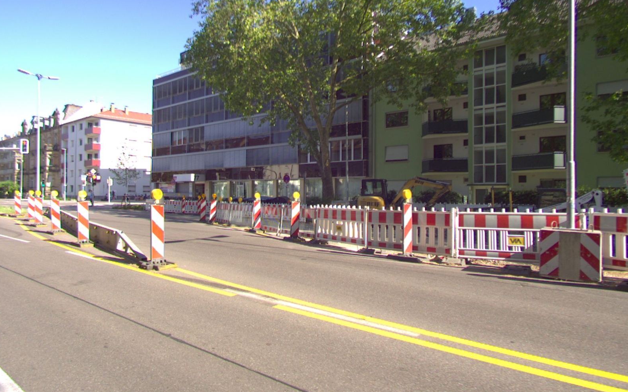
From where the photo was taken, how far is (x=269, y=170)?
40.0m

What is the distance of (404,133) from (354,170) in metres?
5.15

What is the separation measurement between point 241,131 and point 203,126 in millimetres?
6775

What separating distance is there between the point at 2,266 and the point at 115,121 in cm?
6865

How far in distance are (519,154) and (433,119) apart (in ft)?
21.9

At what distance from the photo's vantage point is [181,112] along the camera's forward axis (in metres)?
49.2

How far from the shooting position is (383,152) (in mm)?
33158

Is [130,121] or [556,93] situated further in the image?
[130,121]

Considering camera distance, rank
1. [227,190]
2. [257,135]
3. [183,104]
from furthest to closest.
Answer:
[183,104], [227,190], [257,135]

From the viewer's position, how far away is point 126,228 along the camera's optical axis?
15608mm

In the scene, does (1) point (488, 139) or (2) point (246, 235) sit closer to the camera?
(2) point (246, 235)

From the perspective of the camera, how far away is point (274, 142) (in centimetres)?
3987

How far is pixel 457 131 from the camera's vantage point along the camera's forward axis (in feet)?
96.5

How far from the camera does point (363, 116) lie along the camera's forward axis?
33.8 meters

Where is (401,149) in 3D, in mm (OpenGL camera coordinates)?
(7016, 3645, -32278)

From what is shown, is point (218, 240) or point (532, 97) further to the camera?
point (532, 97)

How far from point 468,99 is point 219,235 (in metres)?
22.9

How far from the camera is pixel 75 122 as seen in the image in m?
76.0

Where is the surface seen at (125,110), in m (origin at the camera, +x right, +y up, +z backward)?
(-36.34, 15.94, -73.39)

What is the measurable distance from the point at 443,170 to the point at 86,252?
25.0 m

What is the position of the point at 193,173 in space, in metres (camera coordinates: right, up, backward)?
(-14.87, 2.71, -47.84)

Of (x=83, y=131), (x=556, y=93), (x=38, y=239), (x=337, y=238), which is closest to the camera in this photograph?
(x=337, y=238)

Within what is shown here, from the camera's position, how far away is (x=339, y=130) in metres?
35.2
